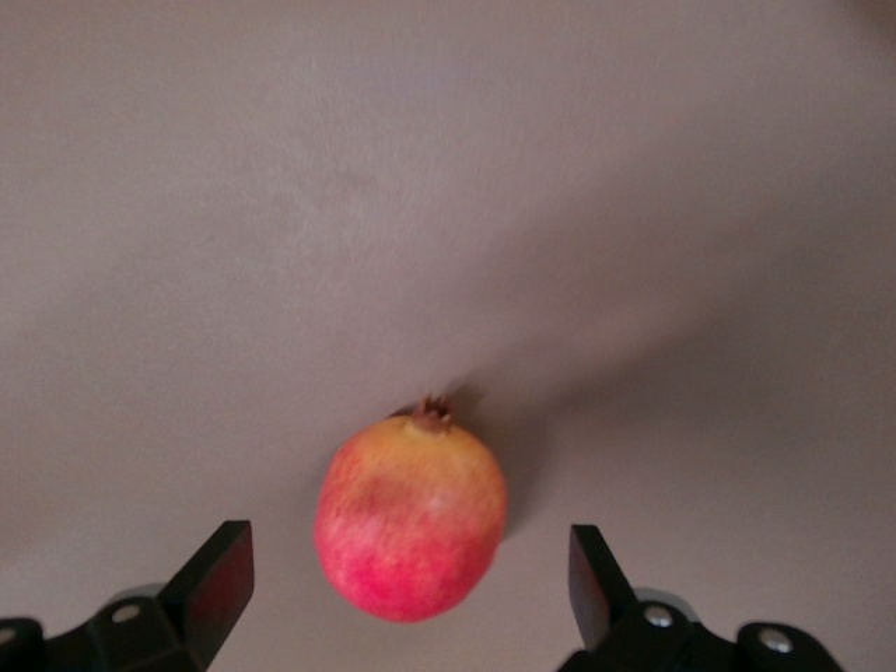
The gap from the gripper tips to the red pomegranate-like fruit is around 1.0 inches.
